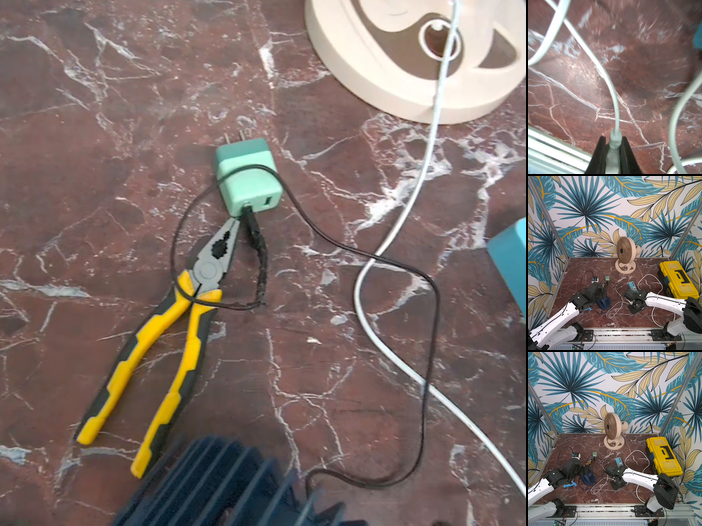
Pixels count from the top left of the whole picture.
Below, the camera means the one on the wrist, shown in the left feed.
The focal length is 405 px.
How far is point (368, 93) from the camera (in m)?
0.355
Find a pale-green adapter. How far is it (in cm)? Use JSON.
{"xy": [246, 179], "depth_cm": 29.7}
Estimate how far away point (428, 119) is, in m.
0.359
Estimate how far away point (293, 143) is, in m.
0.343
